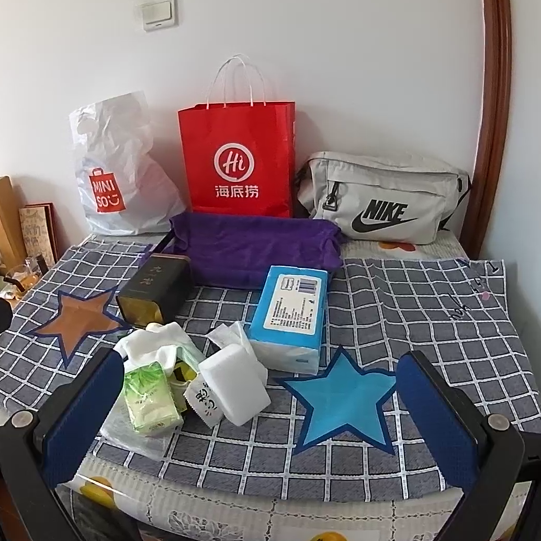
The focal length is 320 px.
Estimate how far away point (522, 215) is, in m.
0.530
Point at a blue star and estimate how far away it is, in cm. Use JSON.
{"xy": [342, 399], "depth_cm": 35.2}
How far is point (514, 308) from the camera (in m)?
0.553
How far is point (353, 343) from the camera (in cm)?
43.7
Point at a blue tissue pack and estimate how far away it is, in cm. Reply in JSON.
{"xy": [286, 326], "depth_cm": 39.1}
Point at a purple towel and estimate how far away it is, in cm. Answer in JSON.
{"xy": [232, 250], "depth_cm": 64.0}
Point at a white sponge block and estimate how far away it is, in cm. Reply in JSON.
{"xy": [232, 378], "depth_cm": 31.8}
